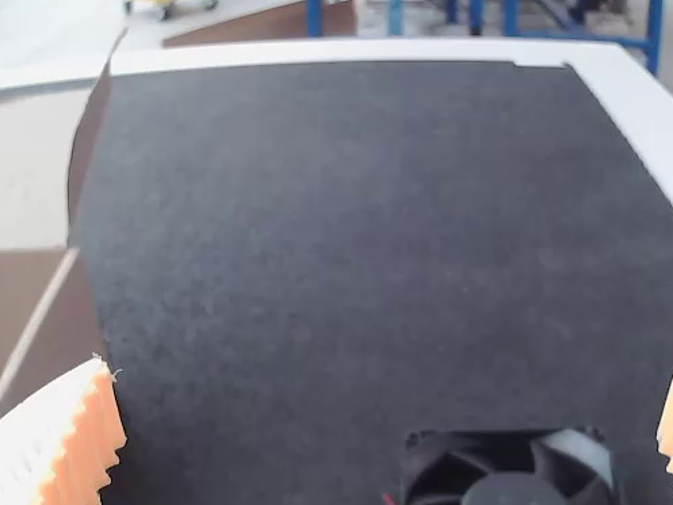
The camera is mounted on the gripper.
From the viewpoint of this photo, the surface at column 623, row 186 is 60.0 centimetres away.
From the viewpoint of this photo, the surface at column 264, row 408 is 38.7 centimetres away.
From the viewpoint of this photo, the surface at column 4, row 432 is 10.5 centimetres away.
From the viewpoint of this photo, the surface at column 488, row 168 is 63.6 centimetres away.
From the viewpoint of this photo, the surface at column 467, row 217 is 56.1 centimetres away.
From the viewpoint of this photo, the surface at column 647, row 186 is 60.1 centimetres away.
